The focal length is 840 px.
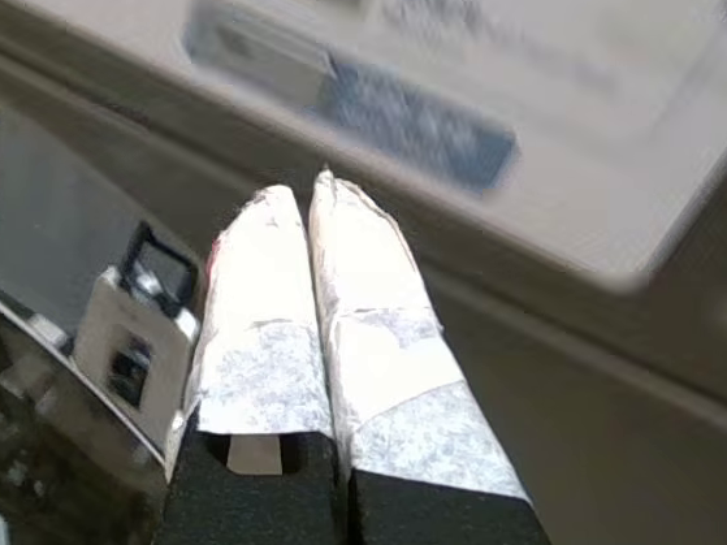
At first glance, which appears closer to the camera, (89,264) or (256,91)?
(256,91)

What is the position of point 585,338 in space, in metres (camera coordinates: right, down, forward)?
(0.043, 0.013, 0.174)

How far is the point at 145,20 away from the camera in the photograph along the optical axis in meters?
0.167

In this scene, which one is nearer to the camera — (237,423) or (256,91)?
(237,423)

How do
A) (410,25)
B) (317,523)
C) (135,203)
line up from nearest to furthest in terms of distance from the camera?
(317,523)
(410,25)
(135,203)

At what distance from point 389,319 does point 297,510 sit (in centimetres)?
3.1

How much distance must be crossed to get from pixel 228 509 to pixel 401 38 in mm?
101

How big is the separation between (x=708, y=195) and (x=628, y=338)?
0.105 ft

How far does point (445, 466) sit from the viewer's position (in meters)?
0.086

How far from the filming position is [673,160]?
6.05 inches

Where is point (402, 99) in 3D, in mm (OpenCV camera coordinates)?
(7, -33, 160)

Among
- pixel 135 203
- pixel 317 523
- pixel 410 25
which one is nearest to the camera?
pixel 317 523

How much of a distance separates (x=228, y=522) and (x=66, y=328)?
0.507 ft

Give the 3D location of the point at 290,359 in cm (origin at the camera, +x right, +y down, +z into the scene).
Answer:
(-0.9, 1.0, 9.6)

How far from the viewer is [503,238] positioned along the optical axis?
0.554 feet

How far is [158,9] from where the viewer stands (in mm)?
165

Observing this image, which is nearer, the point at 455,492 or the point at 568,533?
the point at 455,492

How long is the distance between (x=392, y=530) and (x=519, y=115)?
0.316 feet

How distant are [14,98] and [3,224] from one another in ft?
0.121

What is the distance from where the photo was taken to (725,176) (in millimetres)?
151

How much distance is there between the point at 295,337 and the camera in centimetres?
9.9

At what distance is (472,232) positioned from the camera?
170 mm

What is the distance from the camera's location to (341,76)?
0.529 feet
